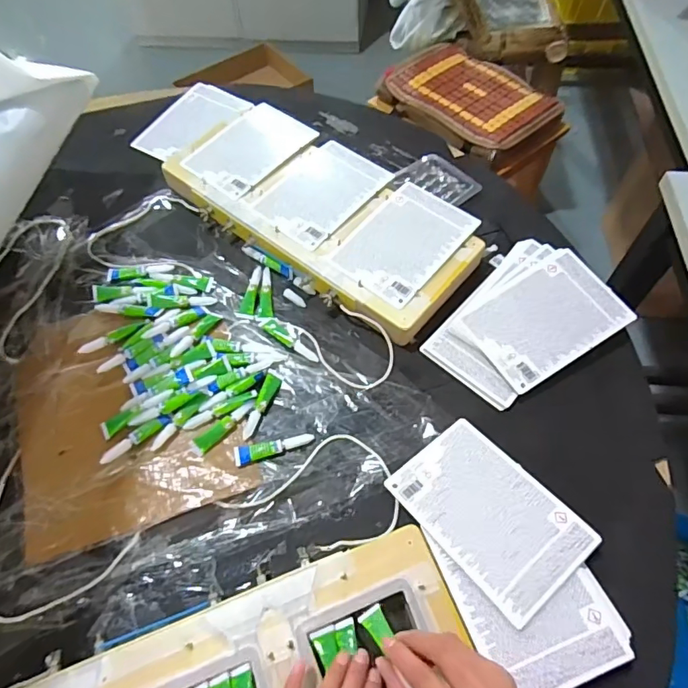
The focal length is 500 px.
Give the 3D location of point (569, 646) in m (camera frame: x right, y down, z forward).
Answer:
(0.183, 0.245, 0.404)

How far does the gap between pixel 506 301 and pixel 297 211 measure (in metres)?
0.28

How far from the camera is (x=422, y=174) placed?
71.8 cm

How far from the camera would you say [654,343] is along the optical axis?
4.131 ft

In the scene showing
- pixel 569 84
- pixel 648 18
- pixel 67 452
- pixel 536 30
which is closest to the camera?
pixel 67 452

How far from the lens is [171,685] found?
39.6 centimetres

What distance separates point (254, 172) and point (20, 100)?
0.881 ft

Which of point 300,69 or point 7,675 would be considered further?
point 300,69

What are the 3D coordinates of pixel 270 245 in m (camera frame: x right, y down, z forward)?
(-0.092, -0.124, 0.628)

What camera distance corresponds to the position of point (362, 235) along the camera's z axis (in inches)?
24.30

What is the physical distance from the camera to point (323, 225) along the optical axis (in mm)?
625

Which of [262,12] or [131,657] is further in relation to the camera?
[262,12]

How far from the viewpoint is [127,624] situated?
0.45 m

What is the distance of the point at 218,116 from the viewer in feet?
2.58

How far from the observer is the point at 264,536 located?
1.585ft

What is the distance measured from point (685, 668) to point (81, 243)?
1.41 m

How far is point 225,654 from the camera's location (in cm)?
40.4

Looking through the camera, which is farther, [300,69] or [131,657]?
[300,69]

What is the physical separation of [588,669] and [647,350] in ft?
3.64

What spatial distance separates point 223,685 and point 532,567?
275 mm

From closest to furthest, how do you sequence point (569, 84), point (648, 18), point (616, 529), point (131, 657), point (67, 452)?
point (131, 657) < point (616, 529) < point (67, 452) < point (648, 18) < point (569, 84)

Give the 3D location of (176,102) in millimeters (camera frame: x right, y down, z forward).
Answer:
(-270, -388, 802)

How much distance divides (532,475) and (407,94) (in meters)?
0.88
